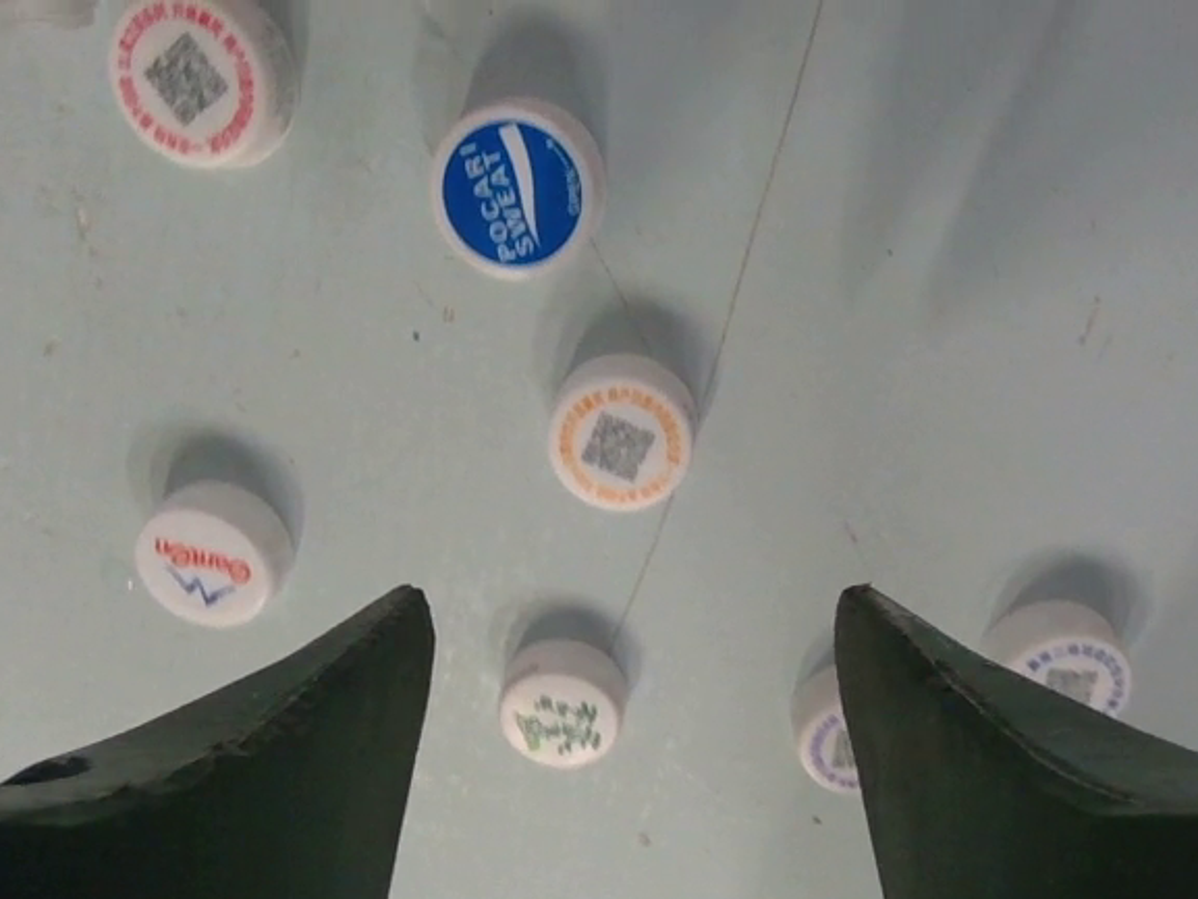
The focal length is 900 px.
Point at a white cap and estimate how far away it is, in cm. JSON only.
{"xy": [214, 555], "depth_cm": 19.2}
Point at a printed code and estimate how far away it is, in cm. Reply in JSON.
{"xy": [183, 77], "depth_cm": 15.2}
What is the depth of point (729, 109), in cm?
15.9
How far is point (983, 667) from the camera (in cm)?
10.4
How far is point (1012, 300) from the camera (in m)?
0.170
